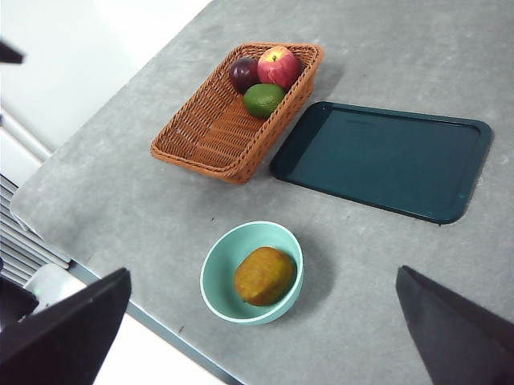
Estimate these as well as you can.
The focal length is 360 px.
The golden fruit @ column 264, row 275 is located 0.287 m from the end effector's fingertips.
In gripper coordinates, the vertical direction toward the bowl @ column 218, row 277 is down.
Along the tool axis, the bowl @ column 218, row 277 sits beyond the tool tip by 0.263 m.
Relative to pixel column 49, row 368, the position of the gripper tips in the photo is higher.
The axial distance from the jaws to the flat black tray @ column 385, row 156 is 0.372 m.
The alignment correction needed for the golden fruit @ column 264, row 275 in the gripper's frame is 0.001 m right and 0.161 m down.
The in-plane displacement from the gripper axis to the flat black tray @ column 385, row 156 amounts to 0.166 m right and 0.062 m down.
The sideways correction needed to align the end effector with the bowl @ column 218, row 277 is 0.055 m left.
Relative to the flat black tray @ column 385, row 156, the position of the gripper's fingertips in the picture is lower.
